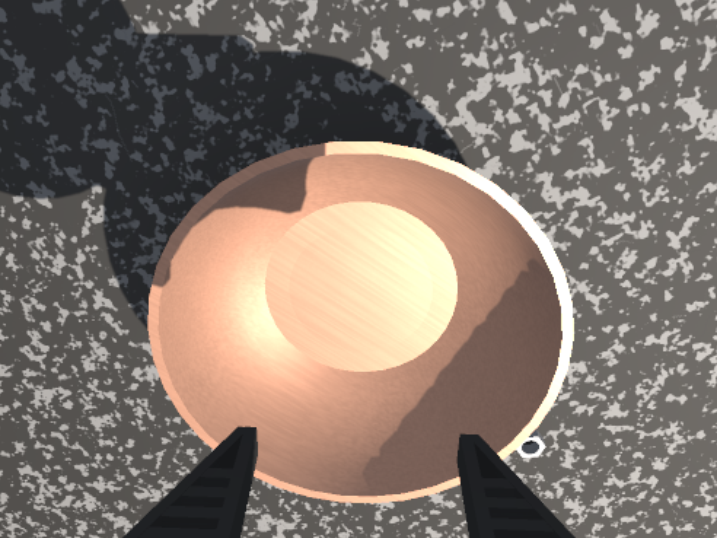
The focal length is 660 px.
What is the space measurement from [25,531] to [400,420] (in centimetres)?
17.9

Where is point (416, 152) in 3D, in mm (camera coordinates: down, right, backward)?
(-28, 14, -162)

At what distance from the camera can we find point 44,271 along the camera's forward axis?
0.223 m

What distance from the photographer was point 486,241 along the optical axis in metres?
0.197

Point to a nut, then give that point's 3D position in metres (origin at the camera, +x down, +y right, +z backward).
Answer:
(532, 448), at (0.066, 0.065, -0.246)

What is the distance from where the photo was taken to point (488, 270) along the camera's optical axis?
0.204 meters

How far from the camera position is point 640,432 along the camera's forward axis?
0.801 ft

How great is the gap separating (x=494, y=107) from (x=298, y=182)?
0.061 meters

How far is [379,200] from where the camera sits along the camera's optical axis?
202 millimetres

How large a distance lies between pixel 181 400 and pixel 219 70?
3.85 inches

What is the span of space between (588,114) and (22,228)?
181mm

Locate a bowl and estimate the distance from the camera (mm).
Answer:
(360,318), 222 mm

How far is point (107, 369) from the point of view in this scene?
24.0cm

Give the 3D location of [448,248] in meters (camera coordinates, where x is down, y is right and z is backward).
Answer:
(-0.006, 0.028, -0.209)

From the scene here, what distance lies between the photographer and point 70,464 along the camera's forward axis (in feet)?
0.859

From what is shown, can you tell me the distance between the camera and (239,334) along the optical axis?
0.217m
